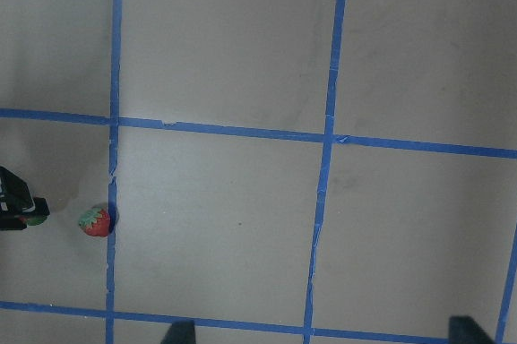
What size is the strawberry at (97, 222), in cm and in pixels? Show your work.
Physical size ≈ 3.3 cm
Edge pixels: (78, 222), (109, 222)
Size in pixels = 109 − 78 = 31 px
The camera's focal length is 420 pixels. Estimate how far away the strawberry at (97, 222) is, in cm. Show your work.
Depth = focal length × physical size ÷ size in pixels = 420 × 3.3 ÷ 31 = 44.7 cm
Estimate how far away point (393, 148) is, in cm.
47.6
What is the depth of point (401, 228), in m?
0.492
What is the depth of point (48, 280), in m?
0.505
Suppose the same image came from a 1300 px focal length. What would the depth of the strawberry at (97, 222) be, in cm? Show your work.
Depth = focal length × physical size ÷ size in pixels = 1300 × 3.3 ÷ 31 = 138.4 cm
